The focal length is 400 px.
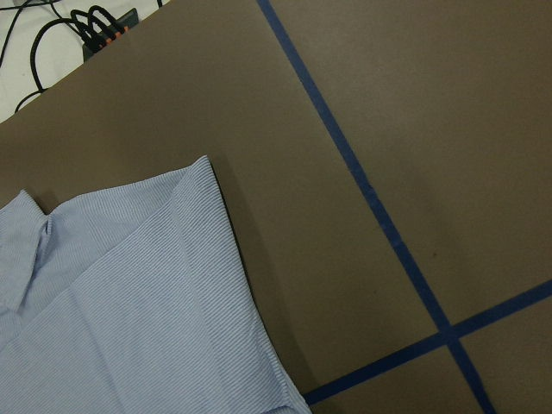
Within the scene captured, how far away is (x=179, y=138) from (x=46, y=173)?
6.38 inches

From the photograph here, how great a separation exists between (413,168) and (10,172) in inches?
16.71

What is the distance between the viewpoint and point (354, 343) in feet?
1.048

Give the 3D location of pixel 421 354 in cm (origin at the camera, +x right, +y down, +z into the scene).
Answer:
(11.1, 11.4, 30.6)

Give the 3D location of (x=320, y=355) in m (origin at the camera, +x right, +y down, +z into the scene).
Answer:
(0.035, 0.122, 0.325)

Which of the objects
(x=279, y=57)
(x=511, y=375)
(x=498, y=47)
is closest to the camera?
(x=511, y=375)

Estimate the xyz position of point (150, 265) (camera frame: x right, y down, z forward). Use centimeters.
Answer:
(-11.9, 5.6, 37.5)

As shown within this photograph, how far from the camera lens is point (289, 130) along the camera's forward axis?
360 mm

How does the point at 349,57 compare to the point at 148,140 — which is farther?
the point at 148,140

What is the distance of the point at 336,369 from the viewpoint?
0.320 metres

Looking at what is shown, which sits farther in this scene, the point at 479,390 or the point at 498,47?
the point at 498,47

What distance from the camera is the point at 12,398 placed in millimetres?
398

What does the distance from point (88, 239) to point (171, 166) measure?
113 mm

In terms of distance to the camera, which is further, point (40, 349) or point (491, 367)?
point (40, 349)

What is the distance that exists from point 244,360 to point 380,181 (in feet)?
0.604

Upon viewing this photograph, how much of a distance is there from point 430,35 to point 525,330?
0.804 ft

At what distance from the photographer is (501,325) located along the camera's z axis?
0.294 meters

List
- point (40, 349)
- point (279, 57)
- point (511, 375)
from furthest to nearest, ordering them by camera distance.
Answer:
point (40, 349), point (279, 57), point (511, 375)

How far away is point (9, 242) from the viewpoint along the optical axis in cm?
41.6

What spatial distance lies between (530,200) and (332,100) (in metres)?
0.176

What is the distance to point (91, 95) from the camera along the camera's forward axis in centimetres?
42.6

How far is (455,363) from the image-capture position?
11.76 inches

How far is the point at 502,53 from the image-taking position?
0.319 metres
